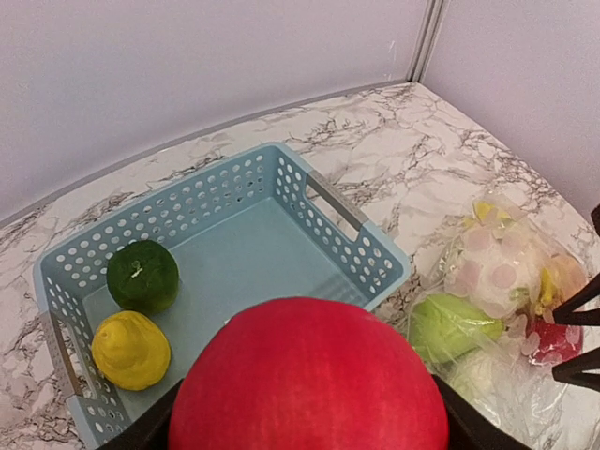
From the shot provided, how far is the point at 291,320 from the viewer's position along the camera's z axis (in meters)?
0.08

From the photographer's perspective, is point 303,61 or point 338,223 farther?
point 303,61

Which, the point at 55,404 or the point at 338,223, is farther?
the point at 338,223

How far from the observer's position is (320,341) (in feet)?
0.23

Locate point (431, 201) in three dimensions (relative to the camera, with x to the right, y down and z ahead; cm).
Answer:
(18.3, -4.4, 43.4)

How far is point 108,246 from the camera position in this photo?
0.28 meters

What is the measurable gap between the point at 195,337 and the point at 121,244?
0.12m

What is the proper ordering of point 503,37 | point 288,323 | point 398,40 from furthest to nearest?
point 398,40, point 503,37, point 288,323

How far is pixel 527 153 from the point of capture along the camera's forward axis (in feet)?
1.83

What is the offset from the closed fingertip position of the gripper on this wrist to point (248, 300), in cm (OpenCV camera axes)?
(-5.9, 1.7, 22.2)

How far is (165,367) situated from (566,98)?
75.8 cm

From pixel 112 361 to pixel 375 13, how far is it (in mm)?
690

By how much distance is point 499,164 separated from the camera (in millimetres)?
518

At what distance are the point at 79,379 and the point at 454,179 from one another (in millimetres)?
575

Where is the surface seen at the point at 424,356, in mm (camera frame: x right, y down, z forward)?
(106, 111, 254)

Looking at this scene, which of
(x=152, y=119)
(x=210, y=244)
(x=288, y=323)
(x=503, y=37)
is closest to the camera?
(x=288, y=323)

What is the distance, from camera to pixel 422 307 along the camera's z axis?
267 mm

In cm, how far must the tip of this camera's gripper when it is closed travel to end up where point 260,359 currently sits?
3.9

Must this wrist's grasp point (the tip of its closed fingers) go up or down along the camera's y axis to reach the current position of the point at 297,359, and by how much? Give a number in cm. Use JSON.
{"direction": "up", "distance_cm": 2.6}

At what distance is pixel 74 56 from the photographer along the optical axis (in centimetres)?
29.5

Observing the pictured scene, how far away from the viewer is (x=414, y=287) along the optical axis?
13.59 inches

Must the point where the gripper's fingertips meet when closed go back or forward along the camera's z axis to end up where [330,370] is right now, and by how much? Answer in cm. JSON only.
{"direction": "back", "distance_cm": 3.1}

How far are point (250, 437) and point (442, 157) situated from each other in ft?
1.78

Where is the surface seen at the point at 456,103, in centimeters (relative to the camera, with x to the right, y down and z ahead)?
(36.6, -31.1, 66.9)

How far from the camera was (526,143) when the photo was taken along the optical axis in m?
0.55

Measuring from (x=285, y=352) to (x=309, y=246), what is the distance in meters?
0.30
